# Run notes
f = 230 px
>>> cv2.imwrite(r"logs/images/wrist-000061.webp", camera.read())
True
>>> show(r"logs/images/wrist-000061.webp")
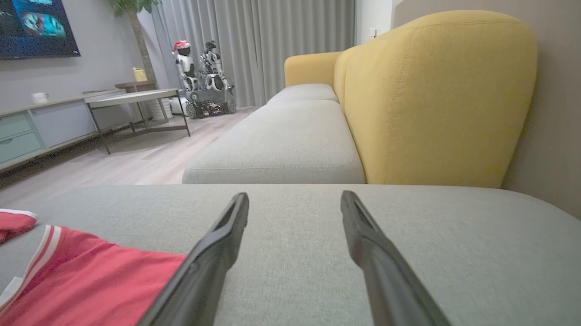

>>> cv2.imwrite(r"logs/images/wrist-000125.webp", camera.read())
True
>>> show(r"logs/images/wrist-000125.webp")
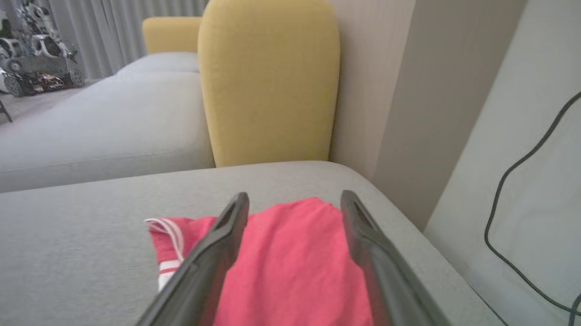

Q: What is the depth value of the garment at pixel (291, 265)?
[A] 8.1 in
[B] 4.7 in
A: A
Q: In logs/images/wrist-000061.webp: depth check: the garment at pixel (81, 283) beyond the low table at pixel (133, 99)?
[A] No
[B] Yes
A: A
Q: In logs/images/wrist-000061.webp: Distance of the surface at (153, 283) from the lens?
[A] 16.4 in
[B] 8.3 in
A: B
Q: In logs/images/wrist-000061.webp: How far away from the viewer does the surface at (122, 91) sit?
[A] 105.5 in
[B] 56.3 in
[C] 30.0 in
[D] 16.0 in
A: A
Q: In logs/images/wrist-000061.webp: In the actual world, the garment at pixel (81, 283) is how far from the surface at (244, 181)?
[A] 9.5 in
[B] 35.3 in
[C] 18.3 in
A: C
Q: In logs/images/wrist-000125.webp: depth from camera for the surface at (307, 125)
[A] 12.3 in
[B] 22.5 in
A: B
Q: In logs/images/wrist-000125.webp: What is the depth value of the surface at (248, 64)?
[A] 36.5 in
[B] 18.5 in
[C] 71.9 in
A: B
